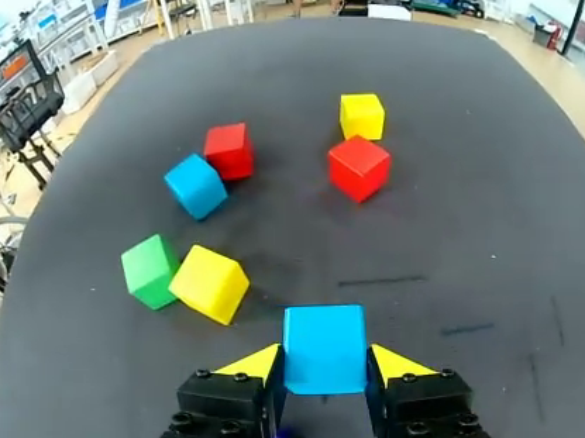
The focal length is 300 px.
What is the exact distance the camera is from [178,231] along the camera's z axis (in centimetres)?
20.9

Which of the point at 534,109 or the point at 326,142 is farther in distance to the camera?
the point at 534,109

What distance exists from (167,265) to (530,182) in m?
0.29

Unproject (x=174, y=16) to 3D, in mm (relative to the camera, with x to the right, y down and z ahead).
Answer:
(-1169, -1881, 2137)

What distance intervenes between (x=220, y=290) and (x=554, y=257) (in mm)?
234

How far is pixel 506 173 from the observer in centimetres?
20.8

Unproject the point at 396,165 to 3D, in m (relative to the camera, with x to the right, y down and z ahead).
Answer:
(0.081, -0.043, 0.222)

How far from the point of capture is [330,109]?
0.27 metres

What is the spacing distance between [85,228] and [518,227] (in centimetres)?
36.2

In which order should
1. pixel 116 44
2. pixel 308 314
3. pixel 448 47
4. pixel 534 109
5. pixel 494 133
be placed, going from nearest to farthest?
pixel 308 314 → pixel 494 133 → pixel 534 109 → pixel 448 47 → pixel 116 44

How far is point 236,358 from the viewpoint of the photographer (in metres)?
0.15

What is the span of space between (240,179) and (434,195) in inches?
5.85

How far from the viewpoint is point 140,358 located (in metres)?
0.16

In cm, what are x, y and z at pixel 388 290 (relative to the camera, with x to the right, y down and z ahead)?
(5.6, 4.2, 16.6)

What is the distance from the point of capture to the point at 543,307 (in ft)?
0.46

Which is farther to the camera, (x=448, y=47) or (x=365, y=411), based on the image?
(x=448, y=47)

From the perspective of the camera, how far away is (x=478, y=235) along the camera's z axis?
17.9cm

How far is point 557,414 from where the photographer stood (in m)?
0.10

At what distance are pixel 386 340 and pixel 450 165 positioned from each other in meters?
0.15

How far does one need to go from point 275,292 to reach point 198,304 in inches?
1.93

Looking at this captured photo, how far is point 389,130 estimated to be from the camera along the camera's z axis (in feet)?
0.81

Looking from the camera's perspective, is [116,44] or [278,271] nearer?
[278,271]

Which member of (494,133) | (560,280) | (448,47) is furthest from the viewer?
(448,47)
